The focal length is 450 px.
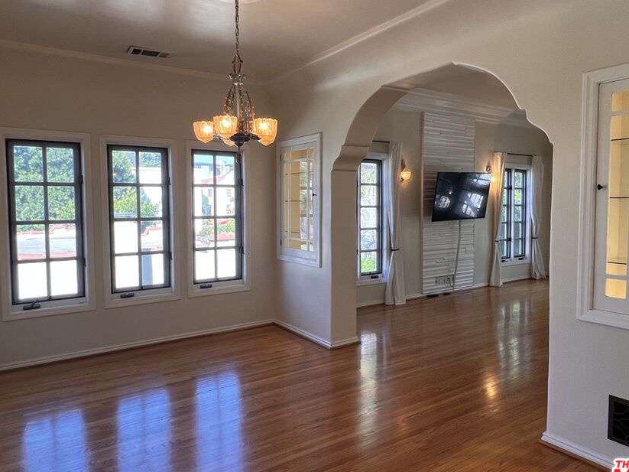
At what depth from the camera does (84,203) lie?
181 inches

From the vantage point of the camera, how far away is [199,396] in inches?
147

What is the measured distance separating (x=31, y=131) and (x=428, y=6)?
3.76 metres

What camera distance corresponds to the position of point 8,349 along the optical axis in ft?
14.0

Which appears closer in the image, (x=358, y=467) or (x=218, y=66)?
(x=358, y=467)

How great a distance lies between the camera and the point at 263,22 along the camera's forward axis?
3597mm

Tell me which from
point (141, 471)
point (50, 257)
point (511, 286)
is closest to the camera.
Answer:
point (141, 471)

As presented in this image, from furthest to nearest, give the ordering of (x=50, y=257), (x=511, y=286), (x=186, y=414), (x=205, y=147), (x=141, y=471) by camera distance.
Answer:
(x=511, y=286)
(x=205, y=147)
(x=50, y=257)
(x=186, y=414)
(x=141, y=471)

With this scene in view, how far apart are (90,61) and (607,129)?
456 centimetres

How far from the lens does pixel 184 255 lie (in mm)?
5223

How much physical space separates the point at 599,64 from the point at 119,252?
458cm

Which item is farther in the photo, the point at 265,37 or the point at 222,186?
the point at 222,186

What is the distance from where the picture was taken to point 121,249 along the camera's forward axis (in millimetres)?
4900

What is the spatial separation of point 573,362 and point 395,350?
2209 mm

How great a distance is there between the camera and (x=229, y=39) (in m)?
4.00

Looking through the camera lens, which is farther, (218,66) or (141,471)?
(218,66)

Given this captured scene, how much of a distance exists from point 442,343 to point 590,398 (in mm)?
2379

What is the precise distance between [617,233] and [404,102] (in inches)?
178

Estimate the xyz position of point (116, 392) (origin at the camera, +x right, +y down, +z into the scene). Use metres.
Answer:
(-1.69, 1.33, 3.81)

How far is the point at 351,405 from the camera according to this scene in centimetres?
356

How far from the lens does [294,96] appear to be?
5.26m

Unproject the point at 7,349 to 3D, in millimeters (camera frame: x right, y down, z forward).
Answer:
(-2960, 1095, 4268)

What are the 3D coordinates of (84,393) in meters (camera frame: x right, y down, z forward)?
(-1.96, 1.34, 3.79)
